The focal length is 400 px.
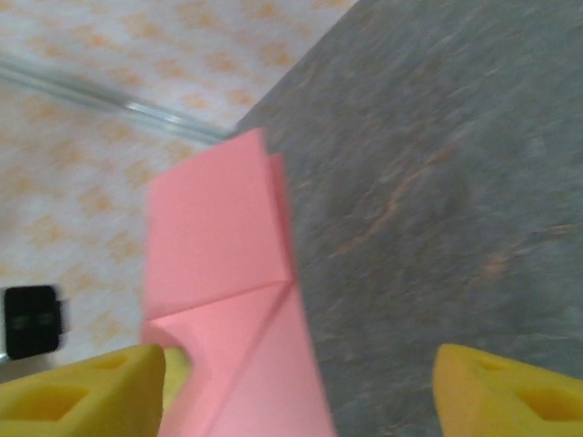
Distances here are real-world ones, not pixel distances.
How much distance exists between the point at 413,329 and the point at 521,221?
0.361 feet

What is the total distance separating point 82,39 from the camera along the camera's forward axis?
615 mm

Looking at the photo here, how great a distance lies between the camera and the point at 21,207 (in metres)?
0.660

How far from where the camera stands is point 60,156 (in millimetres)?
702

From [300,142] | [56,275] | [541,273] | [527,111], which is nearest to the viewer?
[541,273]

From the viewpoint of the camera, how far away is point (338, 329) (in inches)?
14.68

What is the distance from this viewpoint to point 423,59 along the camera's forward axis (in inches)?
13.78

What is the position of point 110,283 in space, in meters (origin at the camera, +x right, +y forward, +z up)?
(-0.317, 0.704, -0.114)

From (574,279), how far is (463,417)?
17.2cm

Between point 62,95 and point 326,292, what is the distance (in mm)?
618

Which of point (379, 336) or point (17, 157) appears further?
point (17, 157)

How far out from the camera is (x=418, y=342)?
288mm

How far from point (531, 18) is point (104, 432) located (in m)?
0.324

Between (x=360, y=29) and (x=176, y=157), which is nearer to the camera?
(x=360, y=29)

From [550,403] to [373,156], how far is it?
0.328 metres

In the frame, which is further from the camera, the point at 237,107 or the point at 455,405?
the point at 237,107

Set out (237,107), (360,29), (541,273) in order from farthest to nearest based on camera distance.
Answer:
(237,107)
(360,29)
(541,273)

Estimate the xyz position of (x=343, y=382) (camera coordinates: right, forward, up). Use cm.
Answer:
(4.6, 34.9, -14.4)

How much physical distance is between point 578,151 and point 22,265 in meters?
0.741

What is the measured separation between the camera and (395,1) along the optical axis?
1.335 feet

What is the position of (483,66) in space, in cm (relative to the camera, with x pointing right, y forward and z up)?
(14.3, 29.0, 11.3)

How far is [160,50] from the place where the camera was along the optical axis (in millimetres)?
619

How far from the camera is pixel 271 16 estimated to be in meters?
0.525
